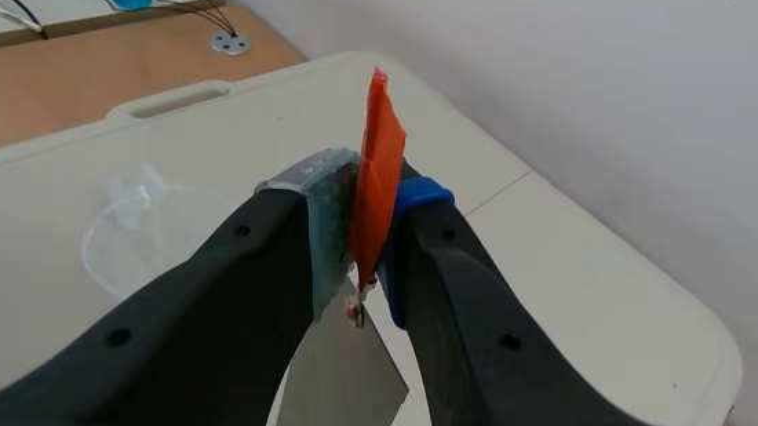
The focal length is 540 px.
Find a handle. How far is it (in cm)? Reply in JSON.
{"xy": [189, 95], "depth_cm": 56.4}
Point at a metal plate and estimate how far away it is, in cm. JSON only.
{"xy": [222, 43], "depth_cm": 101.3}
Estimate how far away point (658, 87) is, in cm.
62.9
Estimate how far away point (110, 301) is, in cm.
38.2
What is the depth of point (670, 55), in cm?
60.6
